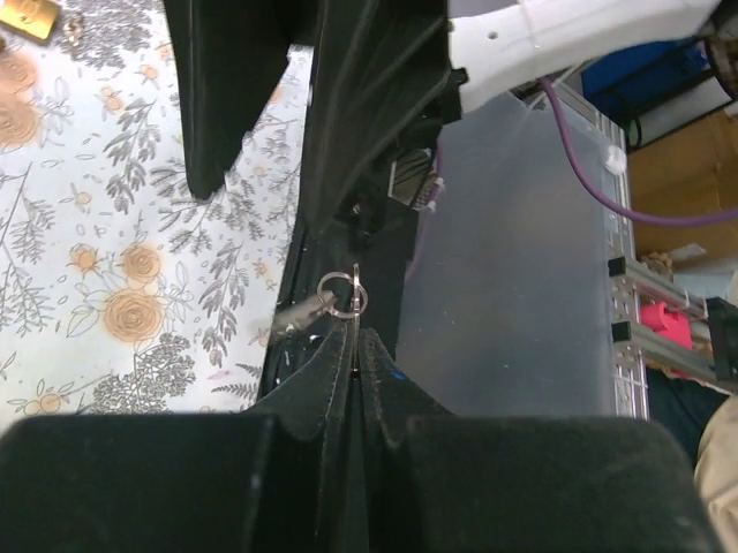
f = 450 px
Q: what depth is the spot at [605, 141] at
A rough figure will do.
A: 32 inches.
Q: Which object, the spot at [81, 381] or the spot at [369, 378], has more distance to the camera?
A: The spot at [81, 381].
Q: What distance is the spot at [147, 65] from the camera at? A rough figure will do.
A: 16 inches.
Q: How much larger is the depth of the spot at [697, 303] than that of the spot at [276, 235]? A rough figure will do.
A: 15 inches.
